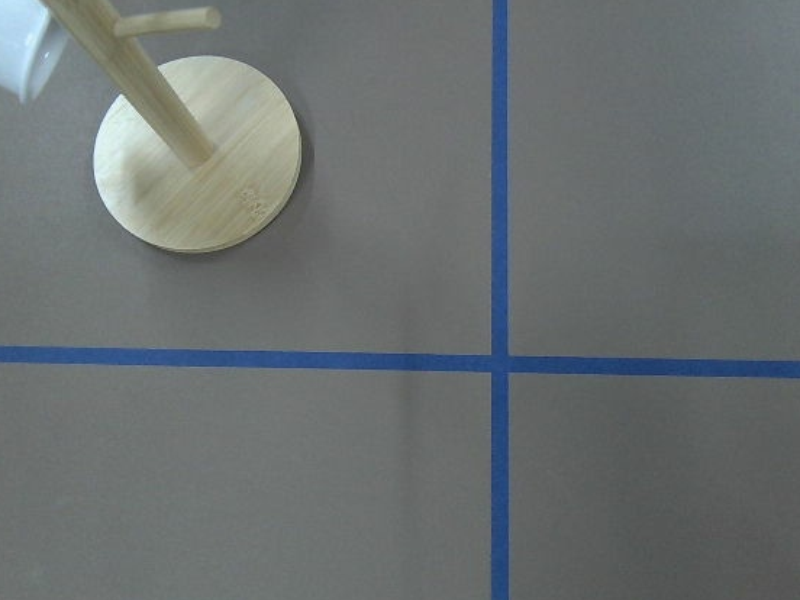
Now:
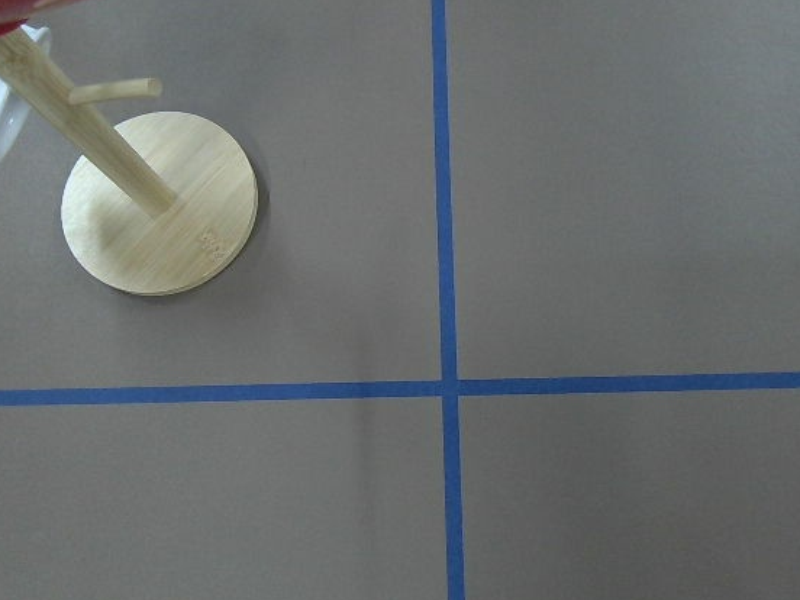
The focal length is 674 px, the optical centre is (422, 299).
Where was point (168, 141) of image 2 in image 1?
[209, 87]
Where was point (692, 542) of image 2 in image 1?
[750, 537]
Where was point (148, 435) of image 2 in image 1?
[181, 400]
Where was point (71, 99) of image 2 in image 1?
[117, 30]
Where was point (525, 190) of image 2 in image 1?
[587, 157]
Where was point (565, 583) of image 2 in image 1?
[615, 573]
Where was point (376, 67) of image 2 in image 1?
[431, 18]
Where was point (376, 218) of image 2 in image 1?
[427, 180]
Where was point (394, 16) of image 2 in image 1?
out of view
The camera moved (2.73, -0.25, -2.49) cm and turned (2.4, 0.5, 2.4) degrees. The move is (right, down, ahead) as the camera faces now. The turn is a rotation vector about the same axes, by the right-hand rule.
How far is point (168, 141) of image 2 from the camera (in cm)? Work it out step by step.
Match in image 1: (209, 87)
Lens distortion: small
With the camera's turn undone = (209, 87) rotated by (-2.4, -0.5, -2.4) degrees = (197, 126)
Parallax in x = 197 - 168 = 29 px
Pixels from centre = 197 - 422 = -225 px
Depth = (focal length * move right - pixels from centre * move ahead) / parallax = (674 * 2.73 - (-225) * (-2.49)) / 29 = (1840.02 - 560.25) / 29 = 1279.77 / 29 = 44.1 cm
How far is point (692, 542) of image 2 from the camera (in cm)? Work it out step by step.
Match in image 1: (750, 537)
Lens distortion: small
With the camera's turn undone = (750, 537) rotated by (-2.4, -0.5, -2.4) degrees = (758, 554)
Parallax in x = 758 - 692 = 66 px
Pixels from centre = 758 - 422 = 336 px
Depth = (focal length * move right - pixels from centre * move ahead) / parallax = (674 * 2.73 - 336 * (-2.49)) / 66 = (1840.02 - (-836.64)) / 66 = 2676.66 / 66 = 40.6 cm
